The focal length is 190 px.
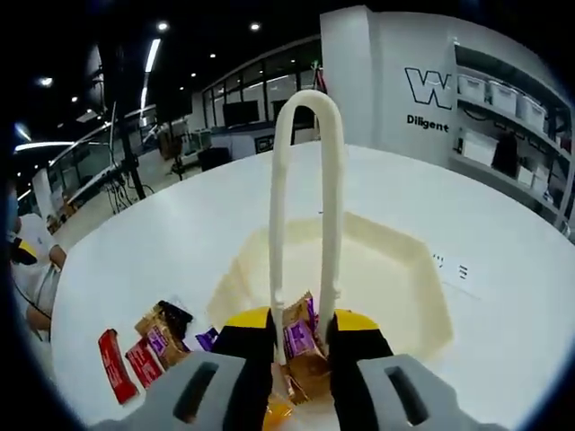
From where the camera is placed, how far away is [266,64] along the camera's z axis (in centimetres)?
294.0

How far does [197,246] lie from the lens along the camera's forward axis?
0.25 m

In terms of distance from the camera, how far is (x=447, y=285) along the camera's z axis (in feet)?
0.53

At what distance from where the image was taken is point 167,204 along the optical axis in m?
0.38

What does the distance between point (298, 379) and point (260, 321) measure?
47mm

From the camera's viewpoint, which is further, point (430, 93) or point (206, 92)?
point (206, 92)

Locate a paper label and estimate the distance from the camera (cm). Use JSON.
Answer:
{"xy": [449, 267], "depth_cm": 18.2}

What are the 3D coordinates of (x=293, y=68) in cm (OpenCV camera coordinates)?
(-9.1, -293.1, 267.7)

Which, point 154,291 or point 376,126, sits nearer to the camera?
point 154,291

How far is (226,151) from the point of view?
222.5 centimetres

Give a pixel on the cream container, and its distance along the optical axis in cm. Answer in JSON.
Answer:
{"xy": [396, 287], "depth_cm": 16.5}

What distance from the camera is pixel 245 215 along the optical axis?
12.20 inches

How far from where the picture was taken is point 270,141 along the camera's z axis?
2017 millimetres

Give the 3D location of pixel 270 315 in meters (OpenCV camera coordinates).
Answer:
(-0.014, 0.048, 0.091)

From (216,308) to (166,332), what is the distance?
0.197 feet

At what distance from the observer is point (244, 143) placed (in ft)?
6.51

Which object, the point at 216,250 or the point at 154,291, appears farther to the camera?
the point at 216,250

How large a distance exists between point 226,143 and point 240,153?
337 mm

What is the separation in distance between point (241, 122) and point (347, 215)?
2876 millimetres
